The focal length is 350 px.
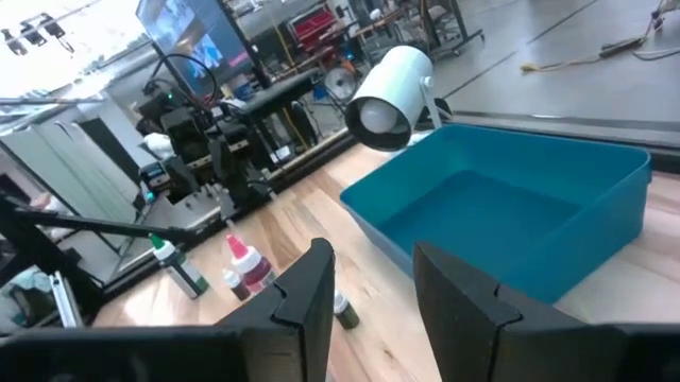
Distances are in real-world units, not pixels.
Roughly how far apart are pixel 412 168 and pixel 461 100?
3260mm

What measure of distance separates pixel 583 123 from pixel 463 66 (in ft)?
7.32

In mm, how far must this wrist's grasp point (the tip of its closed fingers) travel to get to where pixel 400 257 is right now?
233

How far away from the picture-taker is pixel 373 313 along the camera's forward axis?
0.34m

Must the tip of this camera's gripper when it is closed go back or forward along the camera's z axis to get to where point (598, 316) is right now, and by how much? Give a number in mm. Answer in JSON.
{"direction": "forward", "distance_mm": 133}

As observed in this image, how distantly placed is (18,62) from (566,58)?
5.61m

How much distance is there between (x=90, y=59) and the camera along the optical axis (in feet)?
13.25

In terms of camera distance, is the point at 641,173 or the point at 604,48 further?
the point at 604,48

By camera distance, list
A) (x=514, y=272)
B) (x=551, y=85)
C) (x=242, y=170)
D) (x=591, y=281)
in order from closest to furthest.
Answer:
(x=514, y=272)
(x=591, y=281)
(x=242, y=170)
(x=551, y=85)

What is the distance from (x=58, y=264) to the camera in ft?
2.15

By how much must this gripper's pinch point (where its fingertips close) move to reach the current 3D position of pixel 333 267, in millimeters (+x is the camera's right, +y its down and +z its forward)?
(-13, 1, -18)

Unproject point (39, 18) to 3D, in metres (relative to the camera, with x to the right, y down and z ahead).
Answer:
(-3.263, -1.892, 3.723)

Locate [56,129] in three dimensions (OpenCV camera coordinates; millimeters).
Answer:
(-3112, -692, 3752)

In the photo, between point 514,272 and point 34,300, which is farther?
point 34,300

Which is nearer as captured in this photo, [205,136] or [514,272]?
[514,272]

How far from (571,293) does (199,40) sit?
1440 mm

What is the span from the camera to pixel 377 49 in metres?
4.83

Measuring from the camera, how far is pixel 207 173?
0.59 metres

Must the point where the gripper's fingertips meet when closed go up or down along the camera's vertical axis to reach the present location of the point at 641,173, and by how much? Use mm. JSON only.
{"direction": "up", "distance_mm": 33}

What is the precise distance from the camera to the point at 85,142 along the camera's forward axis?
395.8 cm

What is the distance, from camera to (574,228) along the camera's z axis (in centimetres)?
24.0

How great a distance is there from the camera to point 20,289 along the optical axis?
3.19 metres

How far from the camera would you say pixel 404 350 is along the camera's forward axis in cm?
29.1

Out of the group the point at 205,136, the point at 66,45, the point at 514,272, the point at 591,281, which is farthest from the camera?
the point at 66,45

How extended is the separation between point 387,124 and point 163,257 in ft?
1.30

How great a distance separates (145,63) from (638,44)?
5.06 metres

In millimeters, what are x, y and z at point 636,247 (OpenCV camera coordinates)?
(235, 43, 272)
